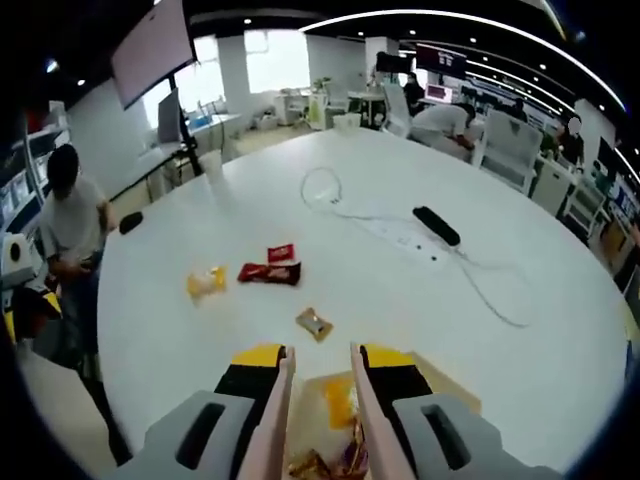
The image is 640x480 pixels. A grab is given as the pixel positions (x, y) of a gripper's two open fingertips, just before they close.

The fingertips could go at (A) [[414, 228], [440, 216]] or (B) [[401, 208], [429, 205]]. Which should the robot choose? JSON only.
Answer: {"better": "A", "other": "misses"}

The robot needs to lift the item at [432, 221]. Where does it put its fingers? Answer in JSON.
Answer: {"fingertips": [[427, 241], [457, 230]]}

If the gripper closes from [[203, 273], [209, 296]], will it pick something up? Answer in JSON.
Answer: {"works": true}

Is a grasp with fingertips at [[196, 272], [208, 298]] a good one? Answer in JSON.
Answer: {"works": true}

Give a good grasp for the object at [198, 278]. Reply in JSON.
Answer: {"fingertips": [[205, 267], [208, 303]]}

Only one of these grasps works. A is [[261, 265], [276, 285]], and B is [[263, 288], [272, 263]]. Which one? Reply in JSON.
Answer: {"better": "B", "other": "slips"}

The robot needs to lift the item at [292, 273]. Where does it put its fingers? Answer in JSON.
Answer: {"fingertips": [[265, 290], [275, 262]]}

